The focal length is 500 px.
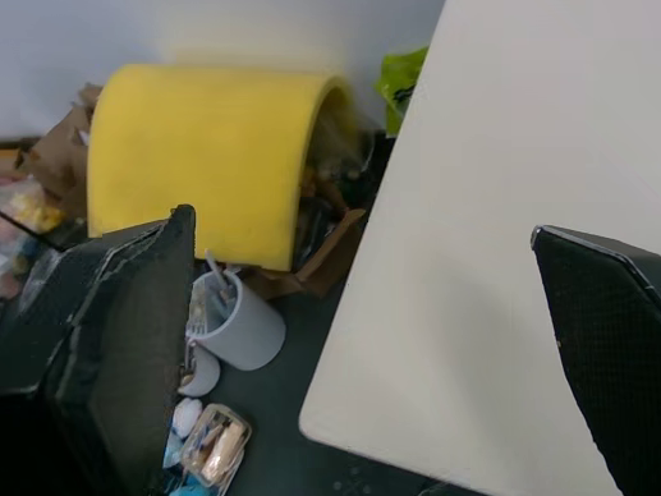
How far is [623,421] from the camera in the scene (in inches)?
2.73

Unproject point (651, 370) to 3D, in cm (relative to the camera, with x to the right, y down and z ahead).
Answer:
(4.2, 1.6, 6.3)

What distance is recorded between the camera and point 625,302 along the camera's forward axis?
0.068 meters

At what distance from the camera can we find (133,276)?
67mm

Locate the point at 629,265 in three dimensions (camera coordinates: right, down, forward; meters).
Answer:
(0.042, 0.002, 0.069)

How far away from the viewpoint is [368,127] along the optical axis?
2.689ft

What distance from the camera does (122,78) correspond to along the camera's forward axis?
0.819 meters

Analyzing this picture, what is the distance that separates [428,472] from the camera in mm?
168

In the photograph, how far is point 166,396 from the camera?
0.266 feet

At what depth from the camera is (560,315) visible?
0.293 feet

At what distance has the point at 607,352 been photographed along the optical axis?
7.3 cm

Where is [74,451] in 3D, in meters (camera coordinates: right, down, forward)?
(-0.030, 0.024, 0.058)
